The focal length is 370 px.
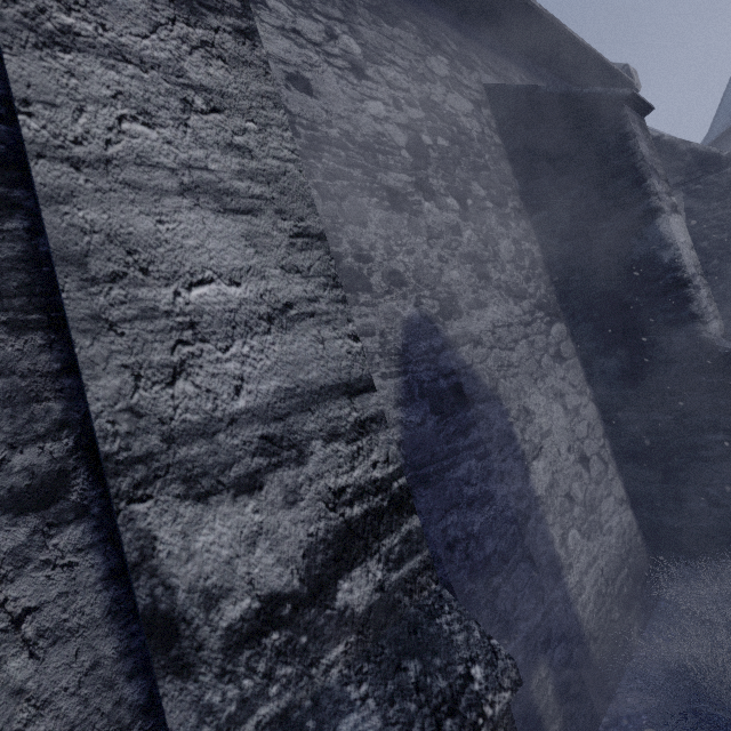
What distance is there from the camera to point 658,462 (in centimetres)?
367

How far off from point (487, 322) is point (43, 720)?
10.8ft

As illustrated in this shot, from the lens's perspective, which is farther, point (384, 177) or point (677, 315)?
point (677, 315)

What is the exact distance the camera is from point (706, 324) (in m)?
3.20

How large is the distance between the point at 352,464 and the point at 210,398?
0.36 m

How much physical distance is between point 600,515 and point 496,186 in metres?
3.45

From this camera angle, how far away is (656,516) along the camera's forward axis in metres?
3.79

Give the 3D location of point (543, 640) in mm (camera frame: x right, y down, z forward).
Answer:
(1278, 1977, 2631)

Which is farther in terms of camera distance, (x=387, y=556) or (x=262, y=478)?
(x=387, y=556)

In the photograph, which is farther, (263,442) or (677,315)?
(677,315)

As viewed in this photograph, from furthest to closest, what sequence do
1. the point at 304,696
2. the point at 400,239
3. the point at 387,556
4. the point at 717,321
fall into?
the point at 717,321, the point at 400,239, the point at 387,556, the point at 304,696

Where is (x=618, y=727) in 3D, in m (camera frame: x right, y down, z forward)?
(1.88, 2.69, 2.71)

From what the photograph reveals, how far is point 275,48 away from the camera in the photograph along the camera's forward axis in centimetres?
252

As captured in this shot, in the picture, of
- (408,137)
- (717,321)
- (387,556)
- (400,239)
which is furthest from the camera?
(717,321)

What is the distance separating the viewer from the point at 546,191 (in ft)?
13.1

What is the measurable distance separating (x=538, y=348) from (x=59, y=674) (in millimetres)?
3783

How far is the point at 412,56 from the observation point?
3.53 metres

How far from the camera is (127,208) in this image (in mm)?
763

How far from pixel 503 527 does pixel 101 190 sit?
2.91 metres

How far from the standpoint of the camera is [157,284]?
752mm

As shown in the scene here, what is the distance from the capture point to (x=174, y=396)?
0.71 metres

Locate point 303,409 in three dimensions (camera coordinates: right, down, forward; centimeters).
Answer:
(-15, 10, 85)

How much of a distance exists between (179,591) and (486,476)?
95.9 inches
